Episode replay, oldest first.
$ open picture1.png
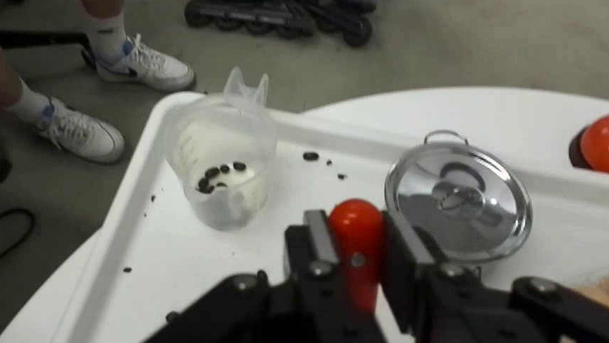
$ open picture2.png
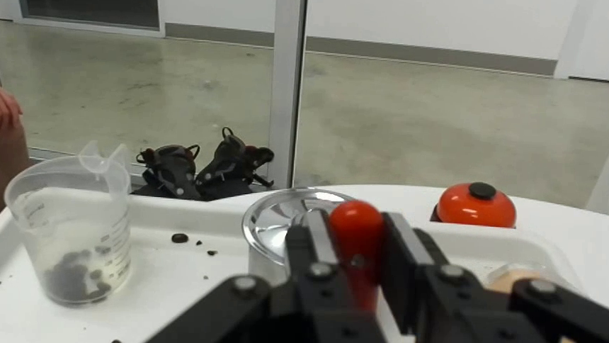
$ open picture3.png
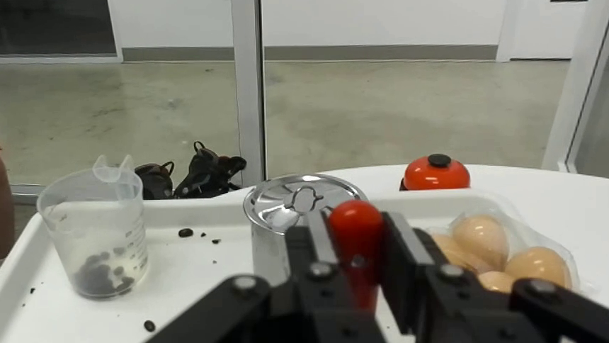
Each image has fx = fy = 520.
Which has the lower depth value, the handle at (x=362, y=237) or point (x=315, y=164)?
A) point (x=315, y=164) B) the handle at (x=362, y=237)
B
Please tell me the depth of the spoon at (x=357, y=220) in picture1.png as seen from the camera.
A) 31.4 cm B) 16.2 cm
B
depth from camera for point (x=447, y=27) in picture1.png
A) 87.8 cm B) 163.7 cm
B
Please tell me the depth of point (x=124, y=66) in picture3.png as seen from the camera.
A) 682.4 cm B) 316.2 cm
B
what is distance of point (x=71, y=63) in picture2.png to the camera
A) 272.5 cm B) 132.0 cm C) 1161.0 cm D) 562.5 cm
A
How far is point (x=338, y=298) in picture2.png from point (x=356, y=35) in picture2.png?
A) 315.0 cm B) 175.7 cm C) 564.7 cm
A
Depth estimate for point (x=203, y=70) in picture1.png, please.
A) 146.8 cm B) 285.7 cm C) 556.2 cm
A
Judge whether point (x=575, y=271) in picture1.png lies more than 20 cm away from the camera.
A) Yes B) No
A
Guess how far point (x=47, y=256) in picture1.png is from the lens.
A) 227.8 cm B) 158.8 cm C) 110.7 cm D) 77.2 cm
C
